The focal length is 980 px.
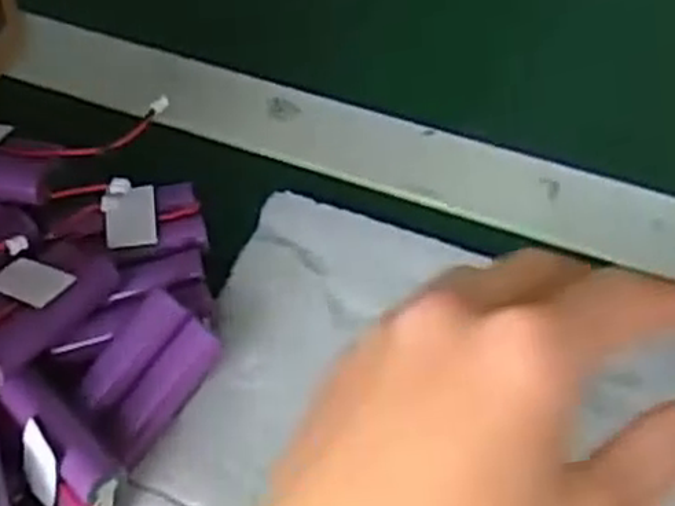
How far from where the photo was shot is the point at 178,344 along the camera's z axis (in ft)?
1.161

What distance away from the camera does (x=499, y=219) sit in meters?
0.435

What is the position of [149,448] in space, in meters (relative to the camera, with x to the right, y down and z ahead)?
(-0.069, 0.071, 0.348)

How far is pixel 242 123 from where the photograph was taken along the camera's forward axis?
45.3 cm

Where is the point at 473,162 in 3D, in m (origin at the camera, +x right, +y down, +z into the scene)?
(0.057, -0.039, 0.444)

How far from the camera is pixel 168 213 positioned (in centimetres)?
40.4

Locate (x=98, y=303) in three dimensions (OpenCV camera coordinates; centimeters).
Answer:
(-9.0, 1.9, 35.9)

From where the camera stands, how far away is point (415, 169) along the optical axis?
445 millimetres

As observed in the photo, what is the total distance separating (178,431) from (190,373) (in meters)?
0.022

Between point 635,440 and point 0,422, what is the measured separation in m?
0.213

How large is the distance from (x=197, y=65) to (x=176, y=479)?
21.2cm

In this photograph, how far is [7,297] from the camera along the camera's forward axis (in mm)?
346

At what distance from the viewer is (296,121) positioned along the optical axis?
17.89 inches

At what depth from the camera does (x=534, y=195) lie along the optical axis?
0.438 meters

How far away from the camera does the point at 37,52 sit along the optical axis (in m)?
0.476
